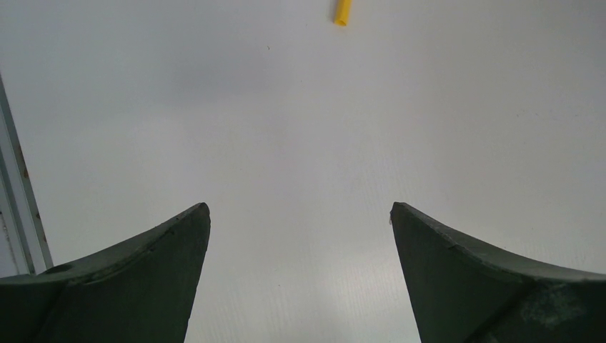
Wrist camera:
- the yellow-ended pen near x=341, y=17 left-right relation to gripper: right
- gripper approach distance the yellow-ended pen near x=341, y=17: 0.223 m
